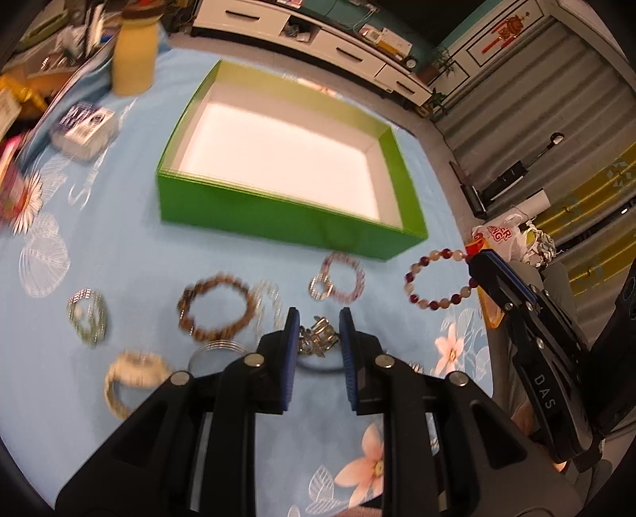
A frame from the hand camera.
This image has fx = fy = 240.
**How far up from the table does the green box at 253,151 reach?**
0.073 m

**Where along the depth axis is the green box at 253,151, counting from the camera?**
0.276 m

